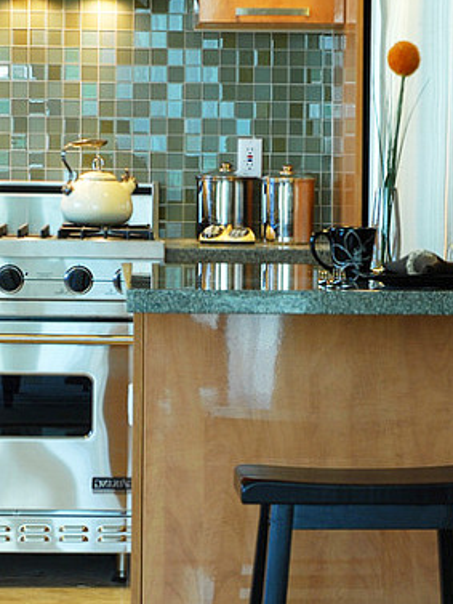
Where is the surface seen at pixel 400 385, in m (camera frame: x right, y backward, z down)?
(0.33, -2.82, 0.16)

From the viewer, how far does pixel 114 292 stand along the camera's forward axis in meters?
4.15

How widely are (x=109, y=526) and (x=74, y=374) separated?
440mm

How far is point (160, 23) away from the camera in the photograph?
15.9 feet

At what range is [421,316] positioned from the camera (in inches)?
111

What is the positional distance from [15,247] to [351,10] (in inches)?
48.6

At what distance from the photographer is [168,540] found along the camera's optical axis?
284 cm

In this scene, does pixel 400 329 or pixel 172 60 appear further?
pixel 172 60

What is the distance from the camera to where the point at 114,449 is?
4.16 metres

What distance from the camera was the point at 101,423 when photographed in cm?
416

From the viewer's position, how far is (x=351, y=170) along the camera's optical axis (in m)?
4.43

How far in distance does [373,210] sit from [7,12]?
56.5 inches

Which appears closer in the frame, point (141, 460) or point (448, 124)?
point (141, 460)

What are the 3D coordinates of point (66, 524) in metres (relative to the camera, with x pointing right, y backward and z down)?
(-0.45, -4.17, 0.62)

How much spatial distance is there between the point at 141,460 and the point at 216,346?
26 centimetres

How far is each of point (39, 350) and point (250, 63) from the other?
1311 millimetres

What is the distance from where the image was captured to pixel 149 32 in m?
4.83

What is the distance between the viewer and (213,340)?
281cm

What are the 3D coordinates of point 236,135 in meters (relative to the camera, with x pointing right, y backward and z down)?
(0.03, -4.87, -0.55)

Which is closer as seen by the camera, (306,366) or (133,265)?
(306,366)

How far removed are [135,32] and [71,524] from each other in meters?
1.65
